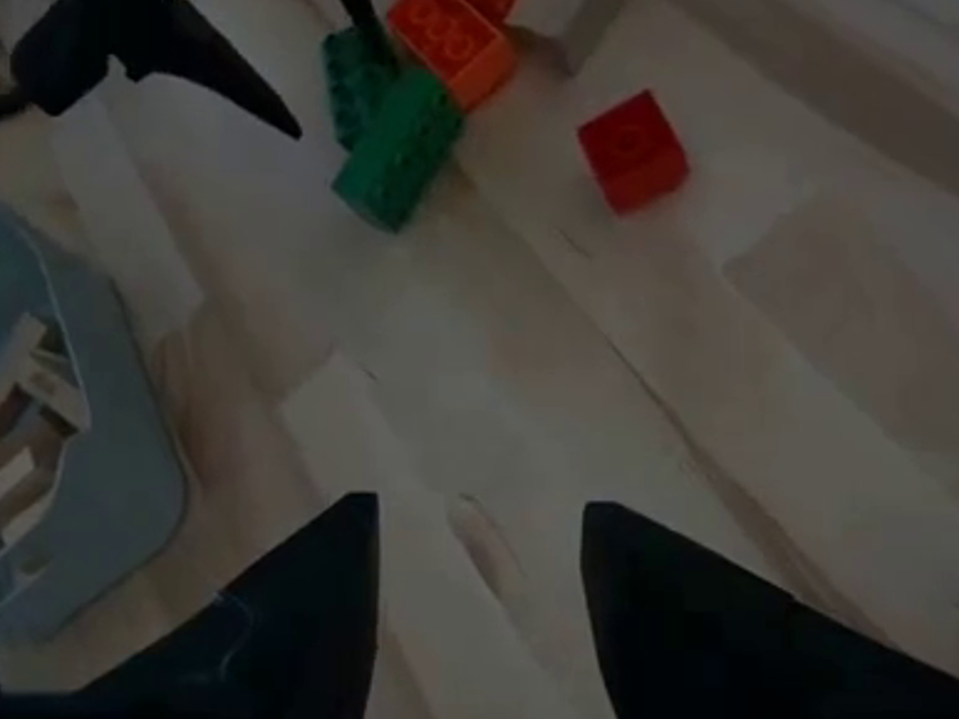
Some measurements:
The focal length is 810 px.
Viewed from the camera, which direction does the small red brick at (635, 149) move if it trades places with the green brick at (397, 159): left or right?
left

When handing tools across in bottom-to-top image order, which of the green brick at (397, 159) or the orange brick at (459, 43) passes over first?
the green brick

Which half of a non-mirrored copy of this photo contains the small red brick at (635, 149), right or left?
right

